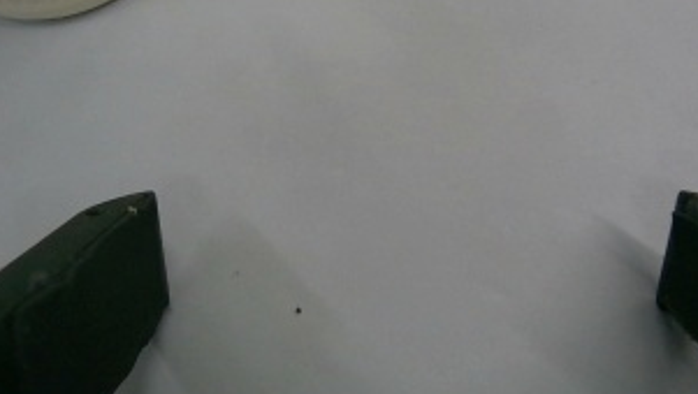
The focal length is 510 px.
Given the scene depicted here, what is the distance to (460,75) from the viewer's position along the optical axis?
11.7cm

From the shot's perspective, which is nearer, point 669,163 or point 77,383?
point 77,383

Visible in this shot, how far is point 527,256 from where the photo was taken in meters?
0.100

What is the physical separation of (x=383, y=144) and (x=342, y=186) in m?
0.013

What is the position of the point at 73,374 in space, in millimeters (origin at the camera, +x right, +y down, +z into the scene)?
(-34, 22, 63)

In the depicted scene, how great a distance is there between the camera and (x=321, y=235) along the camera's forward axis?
0.103 metres

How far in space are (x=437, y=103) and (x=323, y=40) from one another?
3.3 cm

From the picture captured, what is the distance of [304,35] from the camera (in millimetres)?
124

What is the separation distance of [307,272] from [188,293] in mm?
23

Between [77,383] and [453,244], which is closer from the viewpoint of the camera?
[77,383]

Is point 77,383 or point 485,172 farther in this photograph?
point 485,172

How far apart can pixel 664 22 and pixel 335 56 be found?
8.3 cm

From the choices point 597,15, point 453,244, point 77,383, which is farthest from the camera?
point 597,15

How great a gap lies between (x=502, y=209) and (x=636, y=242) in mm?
27

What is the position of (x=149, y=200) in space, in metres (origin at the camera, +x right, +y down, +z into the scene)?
(-0.032, 0.000, 0.081)

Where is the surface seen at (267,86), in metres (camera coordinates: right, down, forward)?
(-0.019, -0.026, 0.118)

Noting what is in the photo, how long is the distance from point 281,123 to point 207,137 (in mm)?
17

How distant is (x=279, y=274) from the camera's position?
0.329ft

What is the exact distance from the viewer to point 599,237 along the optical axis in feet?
0.329

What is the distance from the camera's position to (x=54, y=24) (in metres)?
0.128

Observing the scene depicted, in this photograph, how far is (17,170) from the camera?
0.368ft

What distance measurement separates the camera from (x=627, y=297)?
0.313 feet

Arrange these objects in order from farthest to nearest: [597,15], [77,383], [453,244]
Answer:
[597,15] > [453,244] > [77,383]
